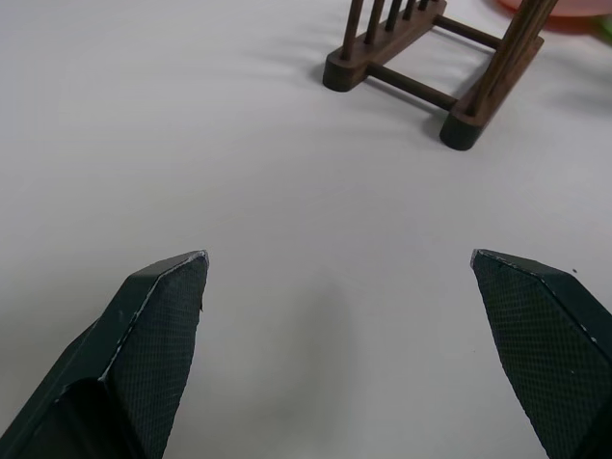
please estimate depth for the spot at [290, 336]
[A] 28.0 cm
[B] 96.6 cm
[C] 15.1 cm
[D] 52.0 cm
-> [C]
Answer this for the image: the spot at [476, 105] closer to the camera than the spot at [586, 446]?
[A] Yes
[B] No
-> [B]
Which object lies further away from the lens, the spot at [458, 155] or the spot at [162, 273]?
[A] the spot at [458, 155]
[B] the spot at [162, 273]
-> [A]
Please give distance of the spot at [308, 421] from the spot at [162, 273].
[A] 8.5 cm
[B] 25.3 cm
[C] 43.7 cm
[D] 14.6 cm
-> [A]
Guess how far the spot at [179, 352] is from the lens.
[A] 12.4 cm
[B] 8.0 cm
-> [B]
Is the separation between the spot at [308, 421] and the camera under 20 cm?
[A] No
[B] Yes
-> [B]
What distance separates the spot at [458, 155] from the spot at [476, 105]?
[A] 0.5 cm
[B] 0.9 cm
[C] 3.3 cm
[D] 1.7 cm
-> [C]
